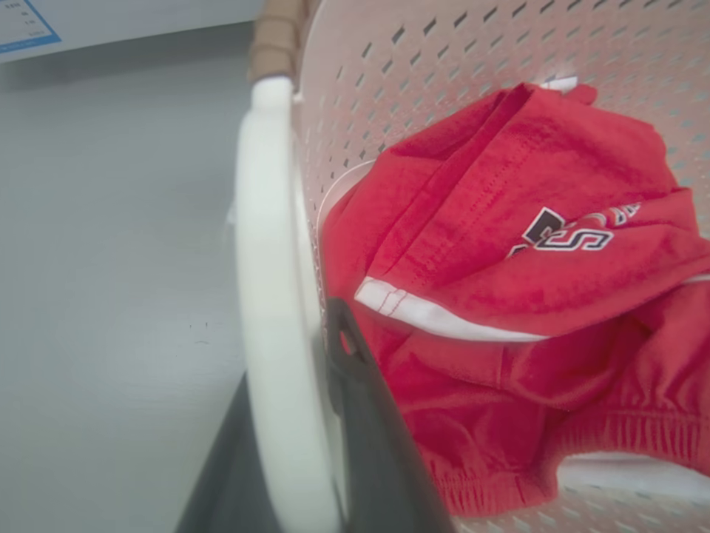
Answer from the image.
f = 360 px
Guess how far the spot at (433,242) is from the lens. Approximately 0.165 m.
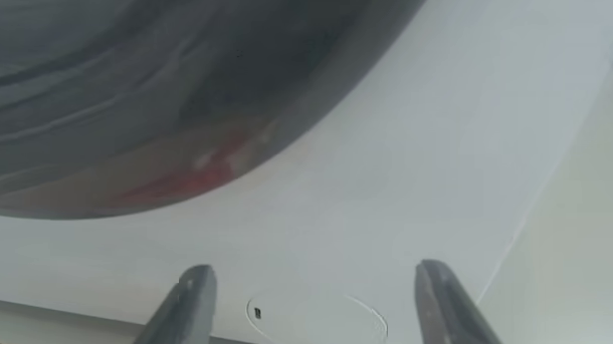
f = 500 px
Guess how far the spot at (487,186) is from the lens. Approximately 0.245 m.
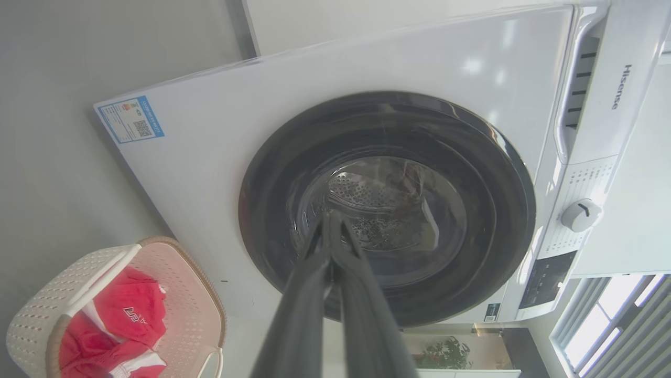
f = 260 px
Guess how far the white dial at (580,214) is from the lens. Approximately 0.413 m.
